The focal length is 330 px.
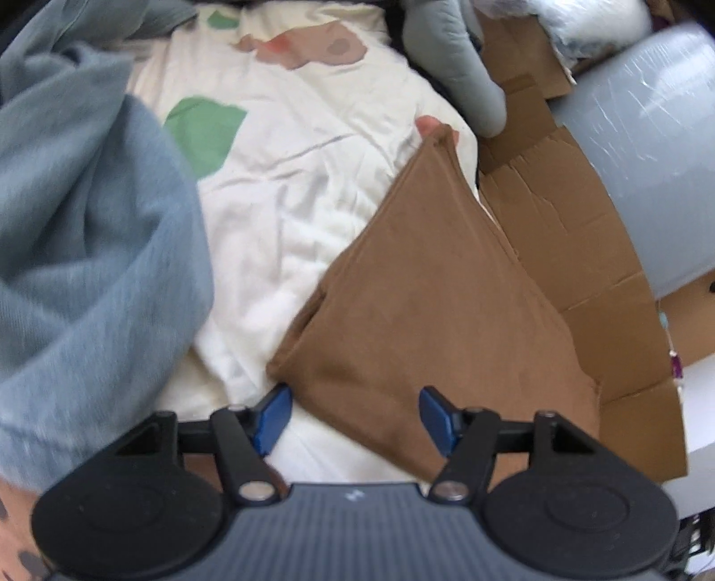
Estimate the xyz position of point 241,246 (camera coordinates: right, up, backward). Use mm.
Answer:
(-59, 34, -159)

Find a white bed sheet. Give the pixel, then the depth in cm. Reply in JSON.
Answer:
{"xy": [286, 215], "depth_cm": 18.9}

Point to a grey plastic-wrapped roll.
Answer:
[648,148]

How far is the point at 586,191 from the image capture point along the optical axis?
44.4cm

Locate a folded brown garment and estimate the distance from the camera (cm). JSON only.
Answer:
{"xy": [425, 291], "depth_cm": 23.4}

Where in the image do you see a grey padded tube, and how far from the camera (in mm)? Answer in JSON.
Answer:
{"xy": [456, 58], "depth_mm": 311}

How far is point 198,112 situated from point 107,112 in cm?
8.1

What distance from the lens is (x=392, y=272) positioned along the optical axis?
213mm

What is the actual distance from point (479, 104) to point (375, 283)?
35.4 cm

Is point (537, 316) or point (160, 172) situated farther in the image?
point (537, 316)

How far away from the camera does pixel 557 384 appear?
38.3 cm

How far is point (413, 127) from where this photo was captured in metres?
0.302

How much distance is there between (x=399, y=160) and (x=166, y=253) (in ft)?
0.833

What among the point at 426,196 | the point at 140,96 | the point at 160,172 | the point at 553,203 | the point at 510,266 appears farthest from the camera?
the point at 553,203

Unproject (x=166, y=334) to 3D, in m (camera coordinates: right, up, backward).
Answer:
(-0.059, -0.007, -0.091)

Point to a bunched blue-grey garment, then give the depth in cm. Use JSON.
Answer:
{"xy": [90, 224], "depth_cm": 10.0}

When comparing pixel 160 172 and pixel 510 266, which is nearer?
pixel 160 172

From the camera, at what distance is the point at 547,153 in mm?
469

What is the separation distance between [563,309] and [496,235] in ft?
0.840

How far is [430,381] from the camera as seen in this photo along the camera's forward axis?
0.206 meters

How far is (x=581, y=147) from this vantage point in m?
0.437

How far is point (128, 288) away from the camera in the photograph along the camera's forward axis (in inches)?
3.12
